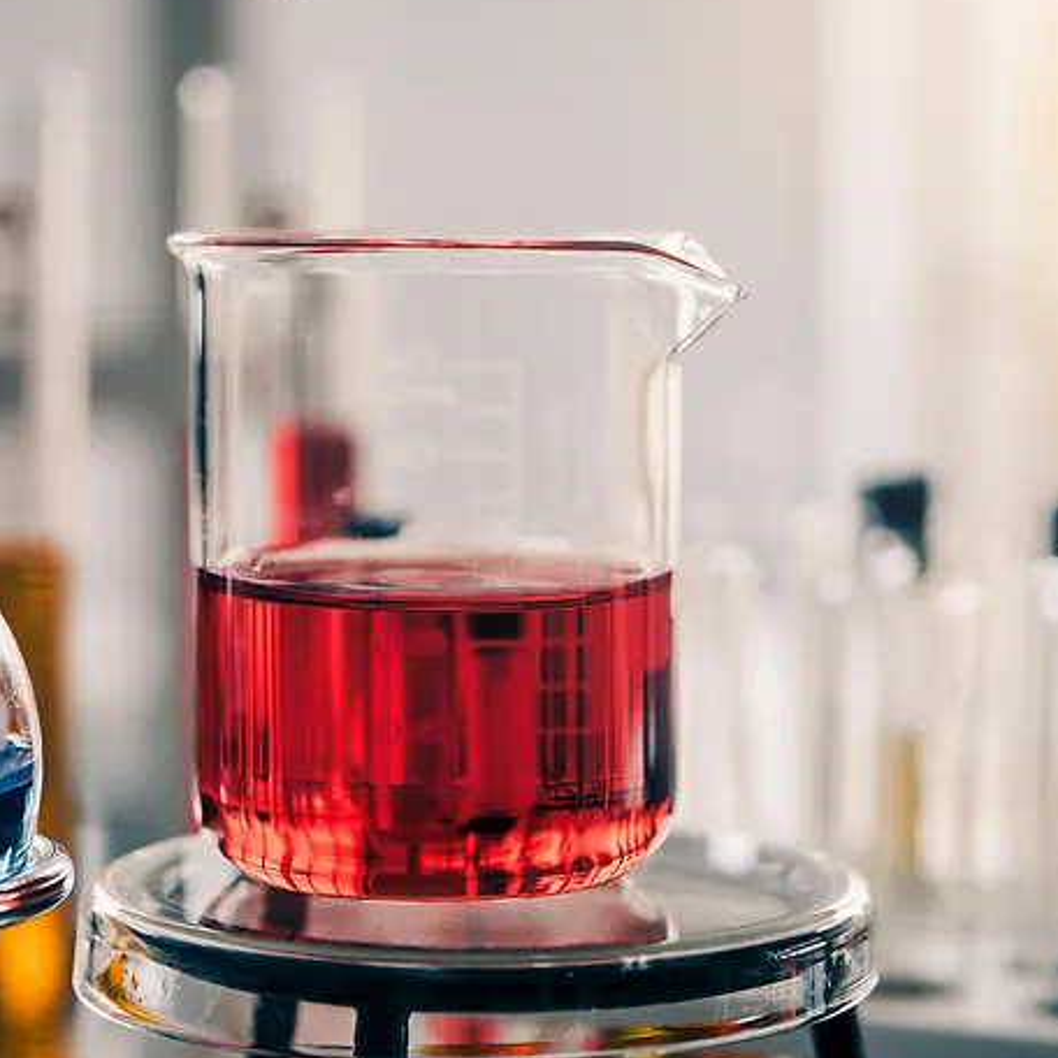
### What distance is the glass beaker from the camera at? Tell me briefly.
Somewhere near 58.3 centimetres.

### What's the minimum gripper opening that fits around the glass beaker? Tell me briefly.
Maybe 7.1 centimetres.

